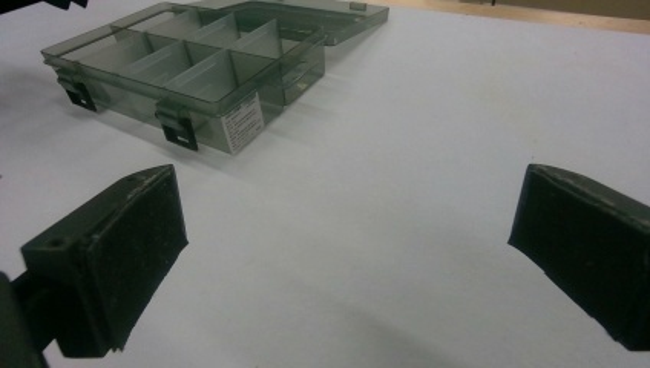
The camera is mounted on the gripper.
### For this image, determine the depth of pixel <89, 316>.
5.6 centimeters

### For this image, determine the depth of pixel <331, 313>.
14.5 centimeters

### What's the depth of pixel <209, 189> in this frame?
20.5 centimeters

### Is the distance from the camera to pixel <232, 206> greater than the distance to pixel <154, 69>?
no

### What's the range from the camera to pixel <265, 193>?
19.9 centimeters

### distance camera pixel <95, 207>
6.5 centimeters

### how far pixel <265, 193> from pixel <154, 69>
14.4 centimeters

